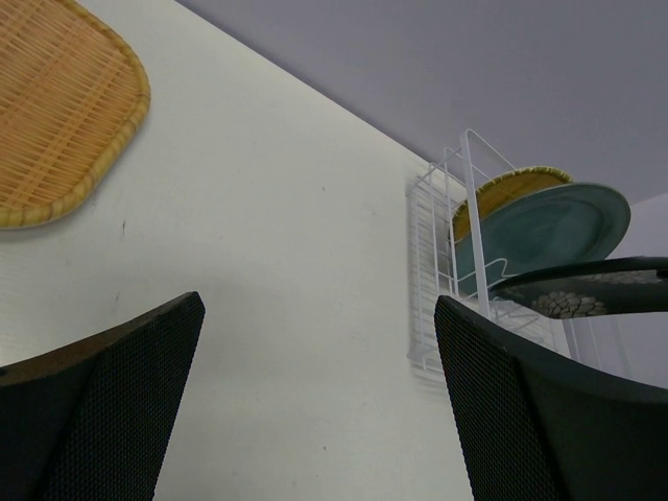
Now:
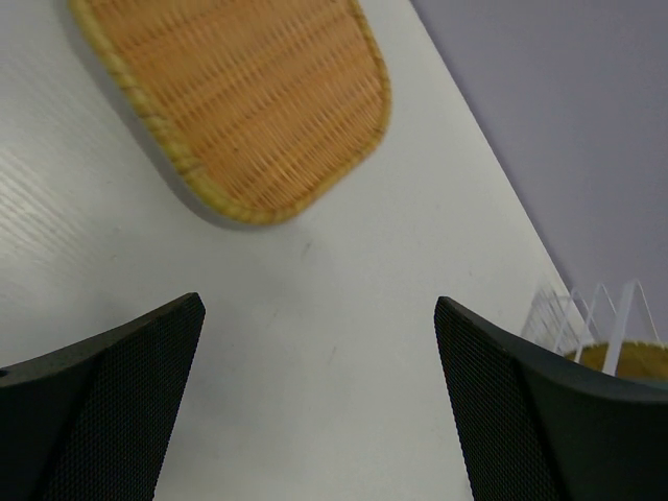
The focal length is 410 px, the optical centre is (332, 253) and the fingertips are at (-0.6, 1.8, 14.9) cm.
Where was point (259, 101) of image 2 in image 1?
out of view
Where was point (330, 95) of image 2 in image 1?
[72, 81]
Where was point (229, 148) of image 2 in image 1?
out of view
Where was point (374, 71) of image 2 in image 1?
[108, 43]
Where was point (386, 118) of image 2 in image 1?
[143, 81]
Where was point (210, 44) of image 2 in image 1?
out of view
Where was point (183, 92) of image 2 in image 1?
out of view
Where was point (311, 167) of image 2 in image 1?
[80, 152]
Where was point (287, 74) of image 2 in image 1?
[11, 78]
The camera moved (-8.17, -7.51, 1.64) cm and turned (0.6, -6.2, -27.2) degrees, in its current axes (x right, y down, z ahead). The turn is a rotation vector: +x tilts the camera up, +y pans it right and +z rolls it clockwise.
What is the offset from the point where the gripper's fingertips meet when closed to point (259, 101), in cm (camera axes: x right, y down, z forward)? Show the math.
Same point in image 1: out of view, so can't triangulate
Depth ≈ 26.9 cm
Right of the camera = (x - centre x) * depth / focal length = (259 - 332) * 26.9 / 410 = -4.8 cm
Down from the camera = (y - centre y) * depth / focal length = (101 - 253) * 26.9 / 410 = -10.0 cm
From the fingertips = (right, down, depth) - fingertips = (-4.8, -10.0, 26.9) - (-0.6, 1.8, 14.9) = (-4.2, -11.8, 12.0) cm
Between the fingers? no
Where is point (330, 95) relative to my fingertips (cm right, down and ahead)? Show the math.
Same point in image 1: (72, 81)
Lens distortion: small
Corrected for the turn = (72, 81) rotated by (-0.6, 6.2, 27.2) degrees = (228, 9)
Parallax in x = 228 - 330 = -102 px
Pixels from centre = 228 - 332 = -104 px
Depth = (focal length * move right - pixels from centre * move ahead) / parallax = (410 * (-8.17) - (-104) * 1.64) / (-102) = (-3349.7 - (-170.56)) / (-102) = -3179.14 / (-102) = 31.2 cm
Right of the camera = (x - centre x) * depth / focal length = (330 - 332) * 31.2 / 410 = -0.2 cm
Down from the camera = (y - centre y) * depth / focal length = (95 - 253) * 31.2 / 410 = -12.0 cm
From the fingertips = (right, down, depth) - fingertips = (-0.2, -12.0, 31.2) - (-0.6, 1.8, 14.9) = (0.4, -13.8, 16.3) cm
Between the fingers? no
